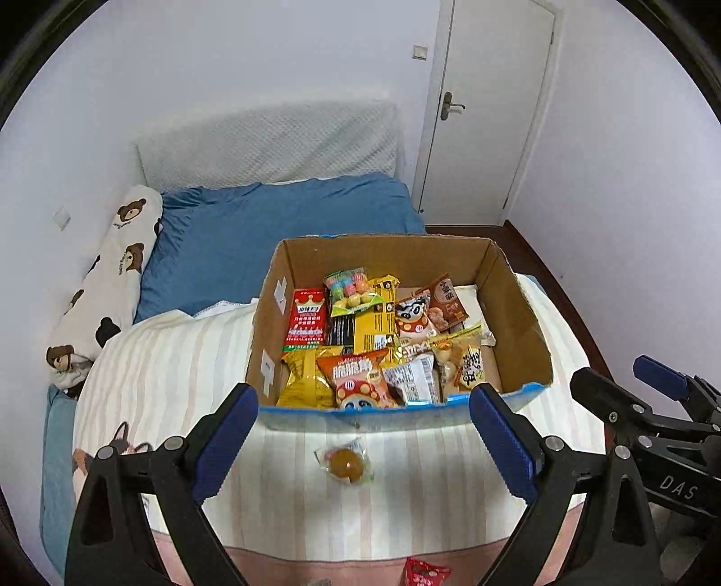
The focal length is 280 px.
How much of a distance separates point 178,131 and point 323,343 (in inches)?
67.90

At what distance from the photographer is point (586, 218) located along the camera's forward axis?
1.29m

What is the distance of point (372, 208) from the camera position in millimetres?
1440

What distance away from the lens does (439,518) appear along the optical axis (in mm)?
263

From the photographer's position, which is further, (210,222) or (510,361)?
(210,222)

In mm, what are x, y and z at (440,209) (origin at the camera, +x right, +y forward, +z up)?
(621, 2065, 815)

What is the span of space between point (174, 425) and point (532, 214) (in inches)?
95.34

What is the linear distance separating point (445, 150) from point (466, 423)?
6.126 feet

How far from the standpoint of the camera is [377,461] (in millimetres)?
308

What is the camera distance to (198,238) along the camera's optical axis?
1143 mm

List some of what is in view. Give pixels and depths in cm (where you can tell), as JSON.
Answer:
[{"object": "cardboard box", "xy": [518, 311], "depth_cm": 33.8}, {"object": "striped bedcover", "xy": [428, 492], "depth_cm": 28.5}, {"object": "red snack packet", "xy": [424, 575]}]

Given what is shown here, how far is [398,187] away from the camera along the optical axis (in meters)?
1.63

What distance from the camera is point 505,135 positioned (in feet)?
4.92

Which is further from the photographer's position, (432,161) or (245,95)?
(432,161)

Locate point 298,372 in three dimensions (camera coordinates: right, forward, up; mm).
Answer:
(-82, 342, -77)

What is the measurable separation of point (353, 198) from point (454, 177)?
889 millimetres

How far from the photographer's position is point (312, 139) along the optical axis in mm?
1449

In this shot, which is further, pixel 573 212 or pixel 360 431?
pixel 573 212
